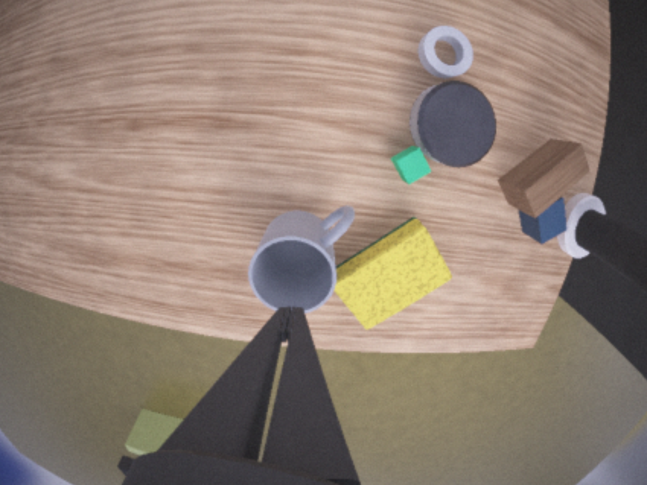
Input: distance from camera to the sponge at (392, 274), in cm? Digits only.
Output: 30.5
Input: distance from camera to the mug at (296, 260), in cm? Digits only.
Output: 33.3
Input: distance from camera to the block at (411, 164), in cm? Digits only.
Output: 27.3
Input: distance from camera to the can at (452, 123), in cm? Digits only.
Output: 25.0
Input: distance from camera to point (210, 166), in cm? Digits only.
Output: 29.7
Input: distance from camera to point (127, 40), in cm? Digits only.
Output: 23.9
